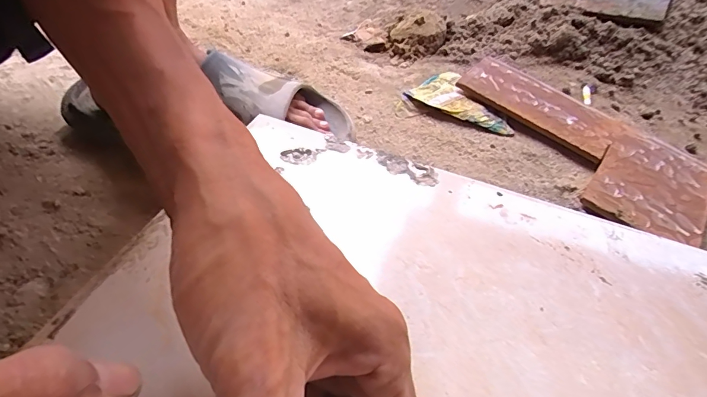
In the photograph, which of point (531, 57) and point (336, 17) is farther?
point (336, 17)

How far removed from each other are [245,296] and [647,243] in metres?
0.299

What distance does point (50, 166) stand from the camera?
415 millimetres

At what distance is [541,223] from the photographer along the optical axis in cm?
30.9

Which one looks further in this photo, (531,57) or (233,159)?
(531,57)

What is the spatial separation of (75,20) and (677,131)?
65.1 centimetres

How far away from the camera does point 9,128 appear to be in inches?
17.57

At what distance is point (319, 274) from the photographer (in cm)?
14.7

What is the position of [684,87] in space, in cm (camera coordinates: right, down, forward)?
(45.8, -15.4, 57.7)

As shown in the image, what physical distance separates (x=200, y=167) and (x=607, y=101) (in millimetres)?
582

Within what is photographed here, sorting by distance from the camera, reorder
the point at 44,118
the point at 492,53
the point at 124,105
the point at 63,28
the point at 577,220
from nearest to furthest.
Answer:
the point at 124,105 → the point at 63,28 → the point at 577,220 → the point at 44,118 → the point at 492,53

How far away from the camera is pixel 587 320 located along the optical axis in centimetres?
25.5

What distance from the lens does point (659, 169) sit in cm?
46.4

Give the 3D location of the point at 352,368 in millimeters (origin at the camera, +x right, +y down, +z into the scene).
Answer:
(-1, 61, 150)

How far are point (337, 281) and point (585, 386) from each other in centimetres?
16.9

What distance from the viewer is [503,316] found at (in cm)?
25.3

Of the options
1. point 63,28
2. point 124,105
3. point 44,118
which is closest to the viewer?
point 124,105

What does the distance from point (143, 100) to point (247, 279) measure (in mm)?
103

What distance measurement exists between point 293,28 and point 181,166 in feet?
1.922

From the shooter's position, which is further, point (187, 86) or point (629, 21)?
point (629, 21)

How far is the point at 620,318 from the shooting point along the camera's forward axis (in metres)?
0.257

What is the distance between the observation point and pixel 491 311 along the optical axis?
10.05 inches

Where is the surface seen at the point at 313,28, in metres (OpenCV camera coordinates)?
(-0.066, -0.282, 0.690)
